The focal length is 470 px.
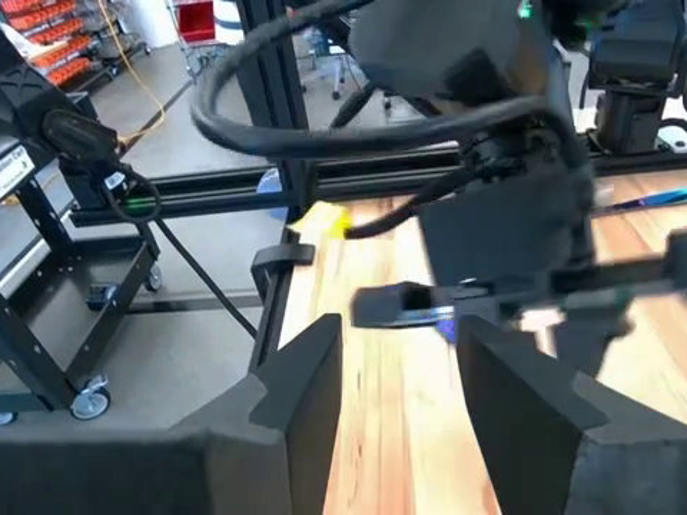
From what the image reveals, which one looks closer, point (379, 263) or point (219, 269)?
point (379, 263)

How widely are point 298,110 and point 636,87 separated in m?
0.33

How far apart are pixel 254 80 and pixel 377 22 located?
333mm

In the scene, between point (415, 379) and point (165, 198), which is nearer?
point (415, 379)

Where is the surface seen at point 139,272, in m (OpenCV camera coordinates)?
(-0.807, 0.060, 1.873)

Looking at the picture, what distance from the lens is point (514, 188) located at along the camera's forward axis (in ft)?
0.50

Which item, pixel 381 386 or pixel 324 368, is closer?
pixel 324 368

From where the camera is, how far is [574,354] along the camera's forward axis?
18.7 centimetres

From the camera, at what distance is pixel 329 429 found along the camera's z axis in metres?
0.09

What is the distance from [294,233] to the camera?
1.599 feet

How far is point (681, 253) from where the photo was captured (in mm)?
165

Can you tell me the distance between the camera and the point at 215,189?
568mm

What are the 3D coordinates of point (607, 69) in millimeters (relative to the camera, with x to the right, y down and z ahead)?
(248, -177, 425)

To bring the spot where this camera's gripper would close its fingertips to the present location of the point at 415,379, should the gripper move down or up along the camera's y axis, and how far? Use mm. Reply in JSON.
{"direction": "down", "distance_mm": 67}

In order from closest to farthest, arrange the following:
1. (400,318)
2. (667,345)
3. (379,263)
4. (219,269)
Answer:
(400,318) < (667,345) < (379,263) < (219,269)

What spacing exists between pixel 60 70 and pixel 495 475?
199.49 inches

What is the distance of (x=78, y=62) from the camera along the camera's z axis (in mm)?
4327

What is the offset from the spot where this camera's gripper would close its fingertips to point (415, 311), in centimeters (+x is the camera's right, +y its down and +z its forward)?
(2.1, 0.9, 12.0)

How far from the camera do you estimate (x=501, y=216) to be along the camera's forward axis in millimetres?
156

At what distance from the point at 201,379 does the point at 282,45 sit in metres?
1.34

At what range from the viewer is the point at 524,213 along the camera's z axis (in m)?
0.15

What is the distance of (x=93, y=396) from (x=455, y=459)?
1.53m

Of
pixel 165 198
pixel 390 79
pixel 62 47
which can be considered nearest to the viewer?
pixel 390 79

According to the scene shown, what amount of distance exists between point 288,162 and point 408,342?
250 millimetres

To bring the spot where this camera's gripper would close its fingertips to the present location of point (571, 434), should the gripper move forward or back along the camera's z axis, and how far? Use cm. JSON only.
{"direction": "back", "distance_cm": 4.8}

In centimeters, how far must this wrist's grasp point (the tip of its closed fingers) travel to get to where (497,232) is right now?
6.7

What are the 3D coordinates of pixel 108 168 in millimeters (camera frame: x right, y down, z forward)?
(-269, -103, 541)
